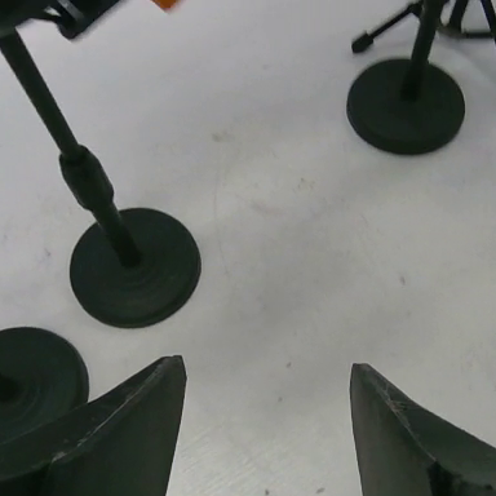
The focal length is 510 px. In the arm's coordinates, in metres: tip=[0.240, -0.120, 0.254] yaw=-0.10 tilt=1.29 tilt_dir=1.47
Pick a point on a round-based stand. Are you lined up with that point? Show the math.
Round-based stand: at (127, 297)
Where the gripper would land if lowered vertically: (276, 466)
Offset right in the image ≈ -0.122 m
Offset up in the image ≈ 0.127 m
Image right, in the arm's axes = (cos(yaw), sin(yaw)) = (cos(-0.10), sin(-0.10)) = (0.995, -0.100)
Image up, in the arm's axes = (-sin(yaw), cos(yaw)) = (0.100, 0.995)
Move = offset right * image right + offset up * image up = -0.122 * (0.995, -0.100) + 0.127 * (0.100, 0.995) = (-0.109, 0.139) m
Goal = tip + move = (0.240, -0.120) + (-0.109, 0.139) = (0.131, 0.019) m
Length of the move = sqrt((-0.109)^2 + 0.139^2) = 0.177 m
Lined up (within 0.02 m)? 0.177 >= 0.02, so no
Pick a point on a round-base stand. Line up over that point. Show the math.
Round-base stand: at (397, 125)
Where the gripper would land if lowered vertically: (276, 466)
Offset right in the image ≈ 0.110 m
Offset up in the image ≈ 0.307 m
Image right, in the arm's axes = (cos(yaw), sin(yaw)) = (cos(-0.10), sin(-0.10)) = (0.995, -0.100)
Image up, in the arm's axes = (-sin(yaw), cos(yaw)) = (0.100, 0.995)
Move = offset right * image right + offset up * image up = 0.110 * (0.995, -0.100) + 0.307 * (0.100, 0.995) = (0.140, 0.294) m
Goal = tip + move = (0.240, -0.120) + (0.140, 0.294) = (0.380, 0.174) m
Length of the move = sqrt(0.140^2 + 0.294^2) = 0.326 m
Lined up already (within 0.02 m)? 0.326 >= 0.02, so no
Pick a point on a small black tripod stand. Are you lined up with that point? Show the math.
Small black tripod stand: at (21, 377)
Where the gripper would land if lowered vertically: (276, 466)
Offset right in the image ≈ -0.194 m
Offset up in the image ≈ 0.060 m
Image right, in the arm's axes = (cos(yaw), sin(yaw)) = (cos(-0.10), sin(-0.10)) = (0.995, -0.100)
Image up, in the arm's axes = (-sin(yaw), cos(yaw)) = (0.100, 0.995)
Move = offset right * image right + offset up * image up = -0.194 * (0.995, -0.100) + 0.060 * (0.100, 0.995) = (-0.187, 0.079) m
Goal = tip + move = (0.240, -0.120) + (-0.187, 0.079) = (0.053, -0.041) m
Length of the move = sqrt((-0.187)^2 + 0.079^2) = 0.203 m
Lined up (within 0.02 m)? 0.203 >= 0.02, so no
